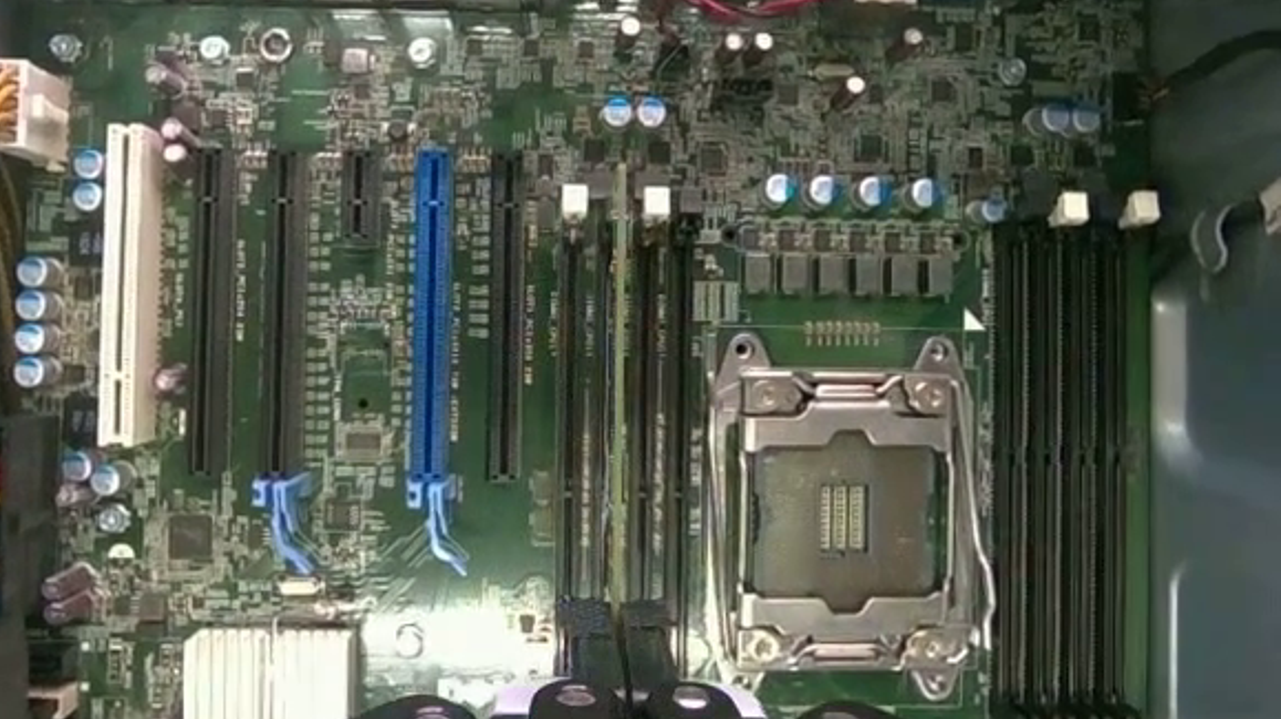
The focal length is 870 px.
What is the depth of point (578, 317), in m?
0.245
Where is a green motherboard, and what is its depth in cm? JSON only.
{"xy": [629, 233], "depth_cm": 24.4}
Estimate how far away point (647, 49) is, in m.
0.249
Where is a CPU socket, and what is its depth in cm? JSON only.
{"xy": [846, 547], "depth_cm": 24.4}
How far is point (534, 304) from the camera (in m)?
0.246
